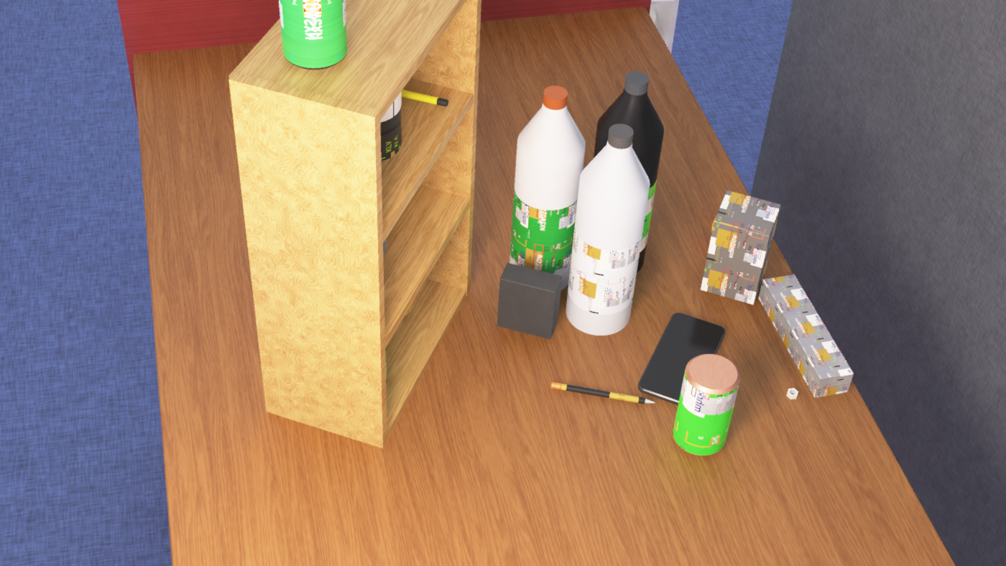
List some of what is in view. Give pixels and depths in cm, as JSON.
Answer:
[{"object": "bottle", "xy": [547, 187], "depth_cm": 178.4}]

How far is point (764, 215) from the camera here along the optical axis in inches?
73.38

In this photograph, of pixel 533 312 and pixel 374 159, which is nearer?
pixel 374 159

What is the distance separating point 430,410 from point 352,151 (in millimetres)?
467

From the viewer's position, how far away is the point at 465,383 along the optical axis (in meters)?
1.79

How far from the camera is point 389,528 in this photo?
5.324ft

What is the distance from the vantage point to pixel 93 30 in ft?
13.10

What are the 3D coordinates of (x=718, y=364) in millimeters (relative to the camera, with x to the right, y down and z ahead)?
(260, 98, 1669)

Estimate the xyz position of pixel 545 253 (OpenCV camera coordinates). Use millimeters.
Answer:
(56, -39, 1864)

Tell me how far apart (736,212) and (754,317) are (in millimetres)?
151

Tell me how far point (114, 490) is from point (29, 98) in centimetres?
139.7

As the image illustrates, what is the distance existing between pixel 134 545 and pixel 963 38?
178.8 cm

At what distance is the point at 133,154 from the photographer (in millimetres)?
3594

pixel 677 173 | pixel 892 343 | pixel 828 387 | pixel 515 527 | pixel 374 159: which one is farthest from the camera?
pixel 892 343

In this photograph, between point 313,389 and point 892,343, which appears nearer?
point 313,389

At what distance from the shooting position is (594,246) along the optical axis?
5.778 feet

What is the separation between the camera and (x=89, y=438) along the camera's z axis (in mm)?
2911

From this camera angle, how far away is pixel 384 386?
164.3cm
